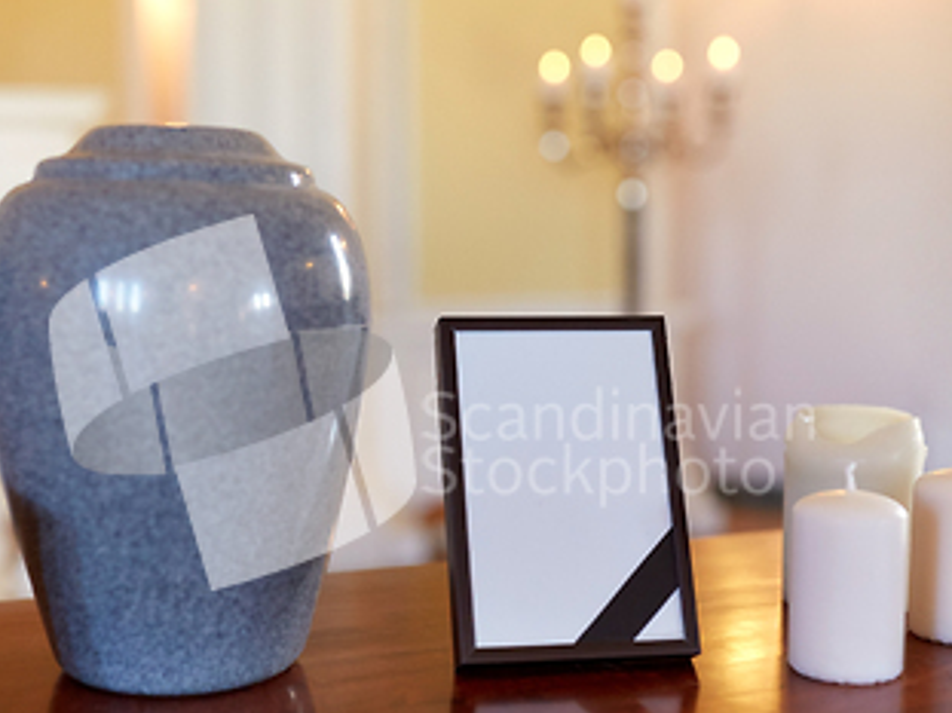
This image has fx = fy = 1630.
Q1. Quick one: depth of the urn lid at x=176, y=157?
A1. 75.3 cm.

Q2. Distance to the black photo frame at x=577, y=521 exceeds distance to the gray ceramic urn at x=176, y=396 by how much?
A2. 11.0 cm.

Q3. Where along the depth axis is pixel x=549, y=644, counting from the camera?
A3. 81.3 cm.

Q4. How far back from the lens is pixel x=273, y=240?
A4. 73.6 cm.

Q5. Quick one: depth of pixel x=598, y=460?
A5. 83.9 cm.

